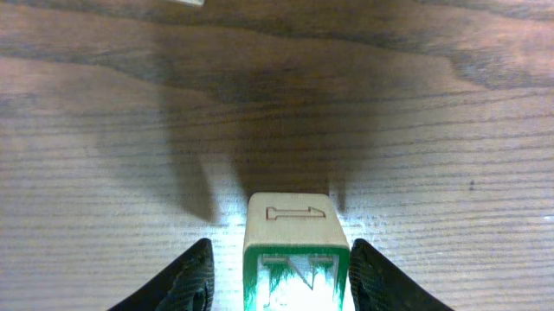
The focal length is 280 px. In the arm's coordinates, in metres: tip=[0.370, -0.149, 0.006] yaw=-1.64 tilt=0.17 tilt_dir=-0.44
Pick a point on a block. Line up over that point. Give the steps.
Block: pixel (297, 249)
Going straight down, the gripper lands at: (276, 255)
Offset right in the picture ≈ 0.004 m
Offset up in the picture ≈ 0.013 m
Picture right, in the arm's axes = (cos(yaw), sin(yaw)) = (cos(-1.64), sin(-1.64)) = (-0.069, -0.998)
Picture up, in the arm's axes = (-sin(yaw), cos(yaw)) = (0.998, -0.069)
Move = offset right × picture right + offset up × picture up = 0.004 × (-0.069, -0.998) + 0.013 × (0.998, -0.069) = (0.013, -0.005) m
Target = tip + move = (0.370, -0.149) + (0.013, -0.005) = (0.383, -0.154) m
Length of the move = √(0.013² + (-0.005)²) = 0.014 m
Lined up before moving (within 0.02 m)? 0.014 < 0.02, so yes
